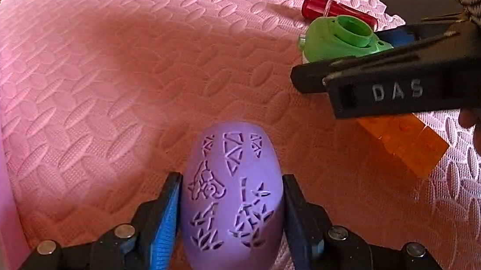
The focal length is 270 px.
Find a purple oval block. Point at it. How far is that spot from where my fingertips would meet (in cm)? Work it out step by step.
Where the fingertips would meet: at (230, 180), depth ~ 13.1 cm
Purple oval block: at (231, 224), depth ~ 8.8 cm
Ahead = object depth - fingertip depth = 8.8 - 13.1 = -4.3 cm
Right of the fingertips ~ 0.0 cm
Down from the fingertips ~ 0.5 cm
Total distance = sqrt(ahead**2 + right**2 + down**2) = sqrt((-4.3)**2 + 0.0**2 + 0.5**2) = 4.3 cm
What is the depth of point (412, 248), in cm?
6.0
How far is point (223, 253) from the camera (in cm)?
8.4
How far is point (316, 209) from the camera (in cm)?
8.7
